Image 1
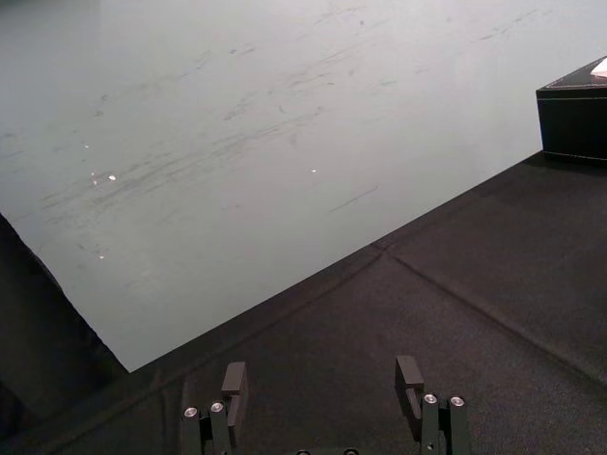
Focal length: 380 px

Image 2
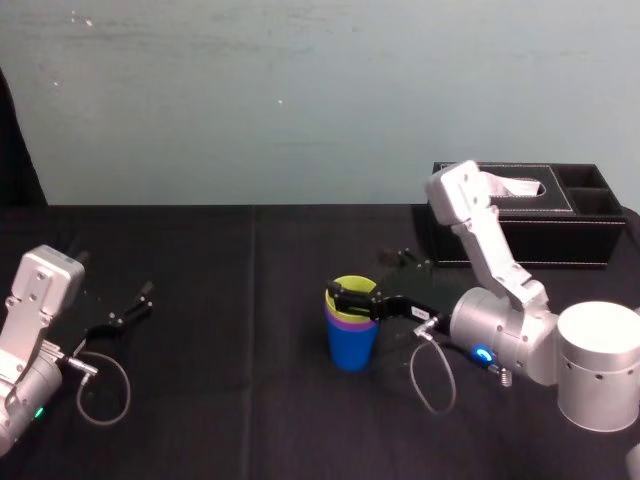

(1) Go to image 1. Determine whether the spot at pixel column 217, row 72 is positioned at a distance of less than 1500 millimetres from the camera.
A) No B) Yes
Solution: B)
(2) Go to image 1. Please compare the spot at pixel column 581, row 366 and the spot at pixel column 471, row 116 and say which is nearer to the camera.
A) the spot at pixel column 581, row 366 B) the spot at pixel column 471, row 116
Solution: A)
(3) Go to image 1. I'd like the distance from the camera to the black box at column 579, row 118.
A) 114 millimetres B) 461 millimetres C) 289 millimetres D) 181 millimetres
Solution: B)
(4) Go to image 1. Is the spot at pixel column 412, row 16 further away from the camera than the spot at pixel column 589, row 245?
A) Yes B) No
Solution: A)
